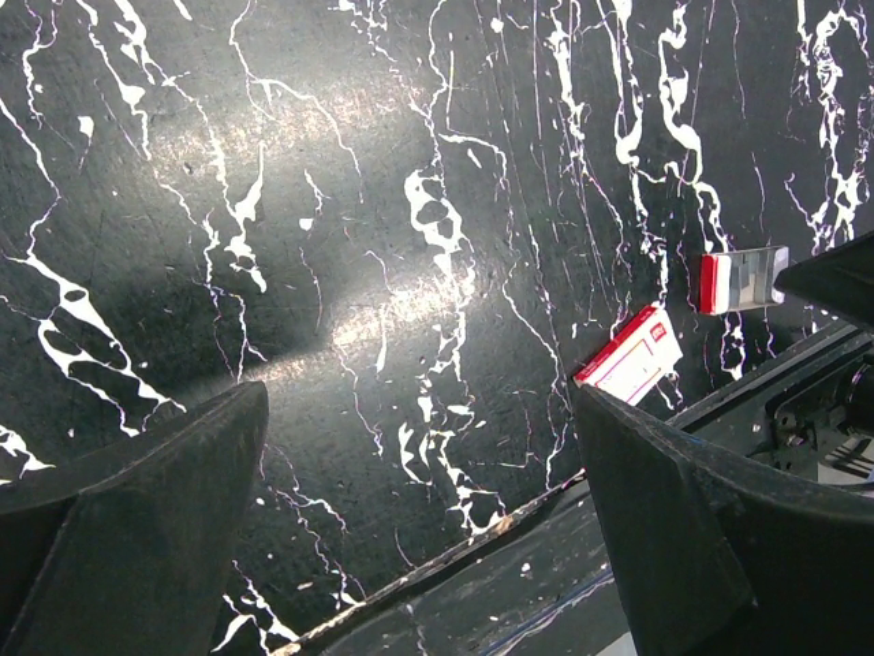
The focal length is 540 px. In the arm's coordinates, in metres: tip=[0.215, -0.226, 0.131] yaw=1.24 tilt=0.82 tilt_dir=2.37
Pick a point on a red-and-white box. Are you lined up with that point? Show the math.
Red-and-white box: at (635, 361)
Going straight down, the gripper lands at: (321, 336)
Error right in the picture ≈ 0.185 m
Error up in the picture ≈ -0.024 m
Picture right, in the arm's axes = (cos(yaw), sin(yaw)) = (cos(1.24), sin(1.24)) = (0.325, 0.946)
Picture up, in the arm's axes = (-sin(yaw), cos(yaw)) = (-0.946, 0.325)
Move = error right × picture right + error up × picture up = 0.185 × (0.325, 0.946) + (-0.024) × (-0.946, 0.325) = (0.083, 0.167) m
New position = tip + move = (0.215, -0.226) + (0.083, 0.167) = (0.298, -0.059) m
Length of the move = √(0.083² + 0.167²) = 0.186 m
Lined up (within 0.02 m)? 0.186 ≥ 0.02, so no
